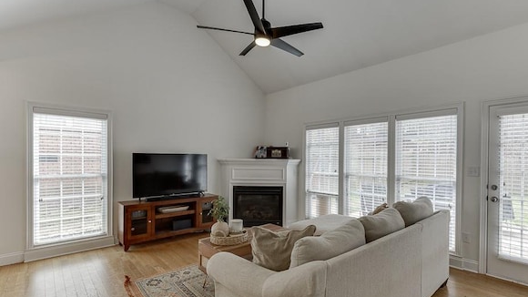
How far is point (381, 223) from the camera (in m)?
2.130
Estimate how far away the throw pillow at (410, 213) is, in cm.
259.4
